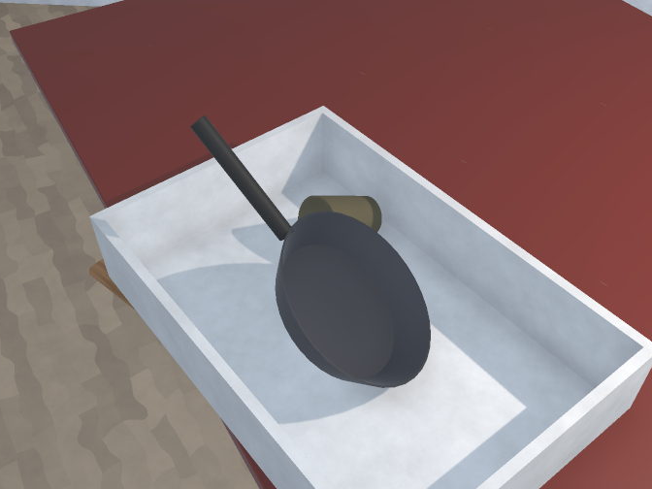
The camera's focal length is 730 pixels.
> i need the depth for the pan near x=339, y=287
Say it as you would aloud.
nine hundred fifty millimetres
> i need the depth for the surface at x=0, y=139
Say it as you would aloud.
two thousand five hundred eighty-four millimetres
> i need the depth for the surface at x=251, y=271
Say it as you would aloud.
one thousand sixty-two millimetres
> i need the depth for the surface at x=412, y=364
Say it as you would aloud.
nine hundred nineteen millimetres
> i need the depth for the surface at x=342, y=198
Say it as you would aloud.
one thousand forty-three millimetres
